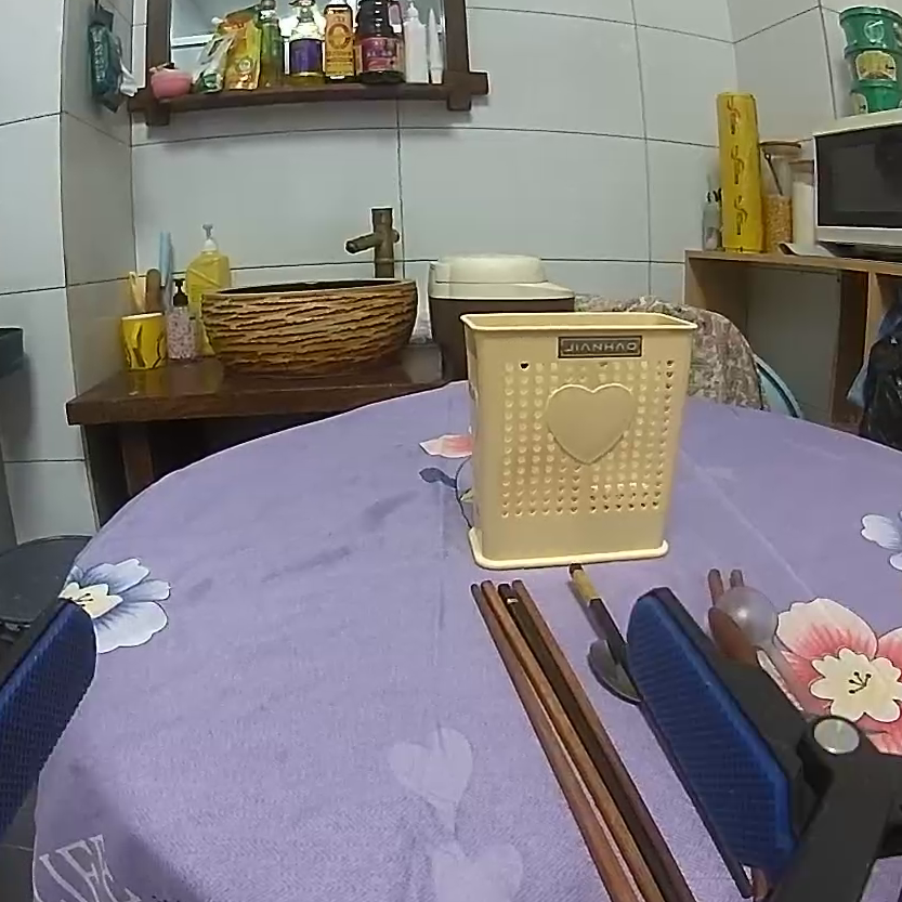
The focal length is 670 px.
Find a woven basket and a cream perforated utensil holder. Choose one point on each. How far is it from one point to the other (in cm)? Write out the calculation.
Woven basket: pixel (296, 328), depth ≈ 101.1 cm
Cream perforated utensil holder: pixel (578, 396), depth ≈ 37.6 cm
Gap in the image plane ≈ 25.6 cm
Depth gap = 101.1 - 37.6 = 63.5 cm
Distance = √(gap in the image plane² + depth gap²) = √(25.6² + 63.5²) = 68.5 cm
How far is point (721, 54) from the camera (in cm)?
132.5
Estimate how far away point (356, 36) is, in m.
1.217
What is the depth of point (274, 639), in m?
0.339
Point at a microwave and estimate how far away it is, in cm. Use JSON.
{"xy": [898, 177], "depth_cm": 79.4}
